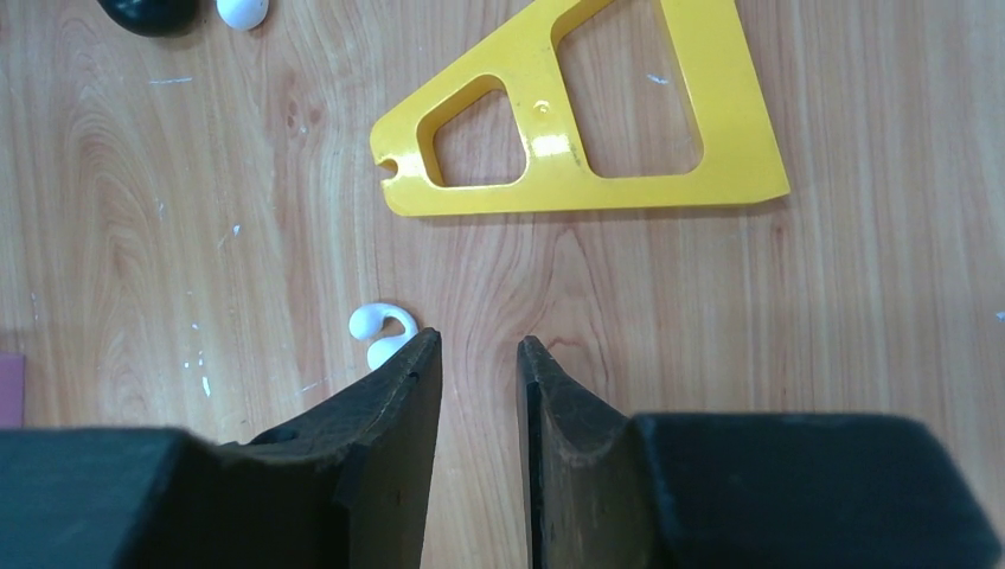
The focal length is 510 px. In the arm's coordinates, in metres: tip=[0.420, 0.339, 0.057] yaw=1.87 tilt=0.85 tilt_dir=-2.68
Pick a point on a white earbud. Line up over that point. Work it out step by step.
White earbud: pixel (367, 319)
Spot straight below the gripper: (501, 326)
Gap right in the image ≈ -0.049 m
Gap up in the image ≈ 0.003 m
Image right, in the arm's axes = (cos(yaw), sin(yaw)) = (cos(1.87), sin(1.87)) = (-0.295, 0.956)
Image up, in the arm's axes = (-sin(yaw), cos(yaw)) = (-0.956, -0.295)
Move = gap right × image right + gap up × image up = -0.049 × (-0.295, 0.956) + 0.003 × (-0.956, -0.295) = (0.012, -0.048) m
New position = tip + move = (0.420, 0.339) + (0.012, -0.048) = (0.432, 0.291) m
Length of the move = √(0.012² + (-0.048)²) = 0.049 m
Lined up already (within 0.02 m)? 0.049 ≥ 0.02, so no
